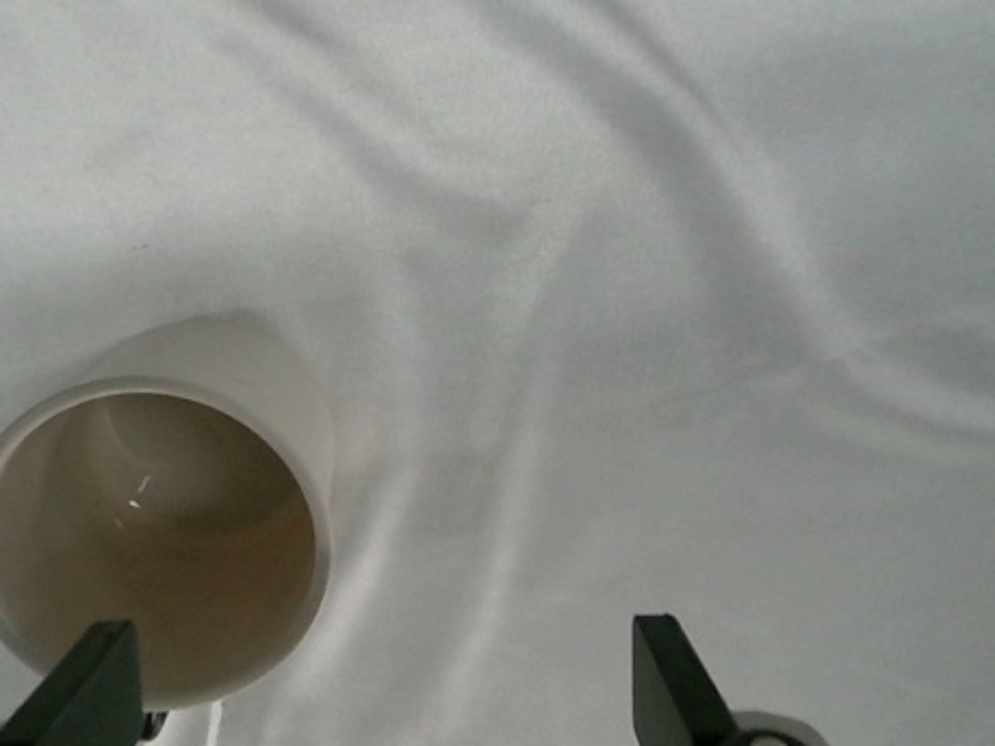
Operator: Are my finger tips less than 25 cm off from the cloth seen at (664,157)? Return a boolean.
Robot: True
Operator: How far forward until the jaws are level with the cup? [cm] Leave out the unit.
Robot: 13.4
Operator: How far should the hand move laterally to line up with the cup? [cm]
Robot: 9.0 to the left
